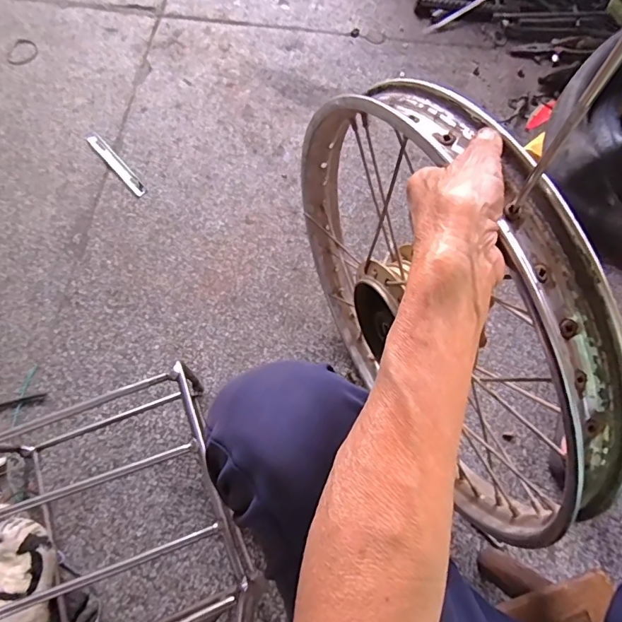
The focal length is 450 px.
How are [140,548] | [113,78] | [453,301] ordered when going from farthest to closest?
[113,78]
[140,548]
[453,301]

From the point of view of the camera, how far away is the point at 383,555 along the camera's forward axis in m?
0.191

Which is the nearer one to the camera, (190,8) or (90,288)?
(90,288)

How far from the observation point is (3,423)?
26.08 inches

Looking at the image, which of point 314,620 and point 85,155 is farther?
point 85,155

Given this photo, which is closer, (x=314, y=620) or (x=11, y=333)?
(x=314, y=620)

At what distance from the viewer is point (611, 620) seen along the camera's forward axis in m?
0.391

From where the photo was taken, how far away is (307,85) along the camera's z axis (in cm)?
93.3

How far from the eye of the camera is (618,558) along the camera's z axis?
2.112 feet

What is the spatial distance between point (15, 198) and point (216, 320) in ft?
1.434

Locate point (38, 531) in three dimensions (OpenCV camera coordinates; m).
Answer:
(-0.318, 0.258, 0.525)

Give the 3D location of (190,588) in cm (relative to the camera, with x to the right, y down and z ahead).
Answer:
(-15.9, 36.5, 59.2)

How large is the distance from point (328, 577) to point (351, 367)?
20.63 inches

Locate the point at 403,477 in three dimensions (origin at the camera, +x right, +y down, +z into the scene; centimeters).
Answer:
(4.2, 7.4, 20.1)

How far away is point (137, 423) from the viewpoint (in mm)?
666

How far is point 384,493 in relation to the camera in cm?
20.0

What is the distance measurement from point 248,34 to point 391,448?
1.035 metres

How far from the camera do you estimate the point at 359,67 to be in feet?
3.138

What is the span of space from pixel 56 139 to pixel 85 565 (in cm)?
73.2

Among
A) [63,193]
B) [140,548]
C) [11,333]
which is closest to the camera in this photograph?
[140,548]

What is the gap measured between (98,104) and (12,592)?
825mm

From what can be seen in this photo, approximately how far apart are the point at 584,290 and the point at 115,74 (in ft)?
3.235

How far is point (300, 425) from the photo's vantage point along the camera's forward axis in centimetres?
23.1
